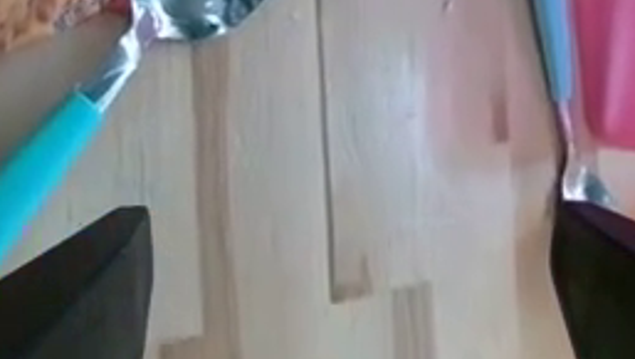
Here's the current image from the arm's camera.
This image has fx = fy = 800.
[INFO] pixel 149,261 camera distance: 10.8 cm
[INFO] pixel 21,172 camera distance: 17.5 cm
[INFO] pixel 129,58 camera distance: 19.8 cm
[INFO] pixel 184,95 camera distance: 21.2 cm
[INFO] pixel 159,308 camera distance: 21.0 cm
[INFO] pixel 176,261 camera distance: 21.3 cm
